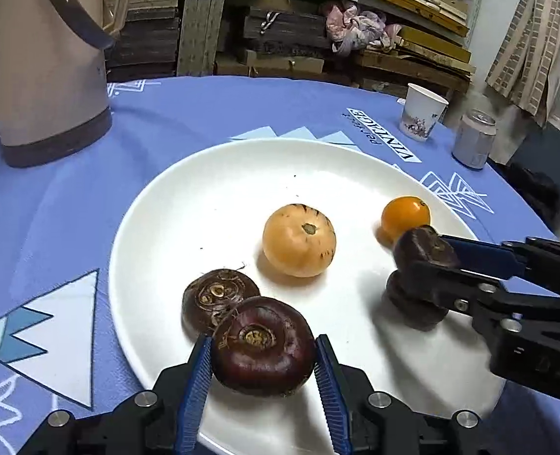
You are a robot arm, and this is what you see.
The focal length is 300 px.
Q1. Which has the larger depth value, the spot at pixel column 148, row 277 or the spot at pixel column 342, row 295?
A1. The spot at pixel column 342, row 295 is the more distant one.

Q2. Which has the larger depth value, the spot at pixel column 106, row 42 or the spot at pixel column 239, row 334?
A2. The spot at pixel column 106, row 42 is the more distant one.

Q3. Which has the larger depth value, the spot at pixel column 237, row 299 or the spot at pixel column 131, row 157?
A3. The spot at pixel column 131, row 157 is the more distant one.

